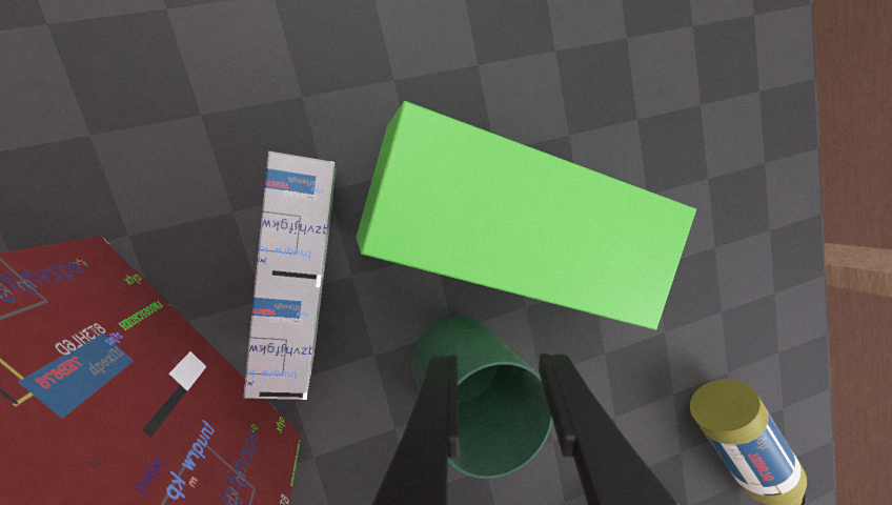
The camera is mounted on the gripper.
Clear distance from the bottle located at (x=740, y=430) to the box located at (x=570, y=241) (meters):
0.134
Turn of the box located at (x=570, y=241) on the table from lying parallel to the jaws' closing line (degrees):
19
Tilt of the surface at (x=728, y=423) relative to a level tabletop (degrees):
90
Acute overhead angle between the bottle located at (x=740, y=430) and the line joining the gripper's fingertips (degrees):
53
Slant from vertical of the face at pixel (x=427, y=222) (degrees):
90
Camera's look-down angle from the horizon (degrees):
74
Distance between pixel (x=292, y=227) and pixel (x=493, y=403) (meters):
0.169
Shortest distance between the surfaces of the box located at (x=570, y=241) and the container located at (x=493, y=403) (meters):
0.033
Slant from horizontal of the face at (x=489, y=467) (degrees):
90
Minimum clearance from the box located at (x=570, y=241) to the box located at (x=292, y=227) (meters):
0.016
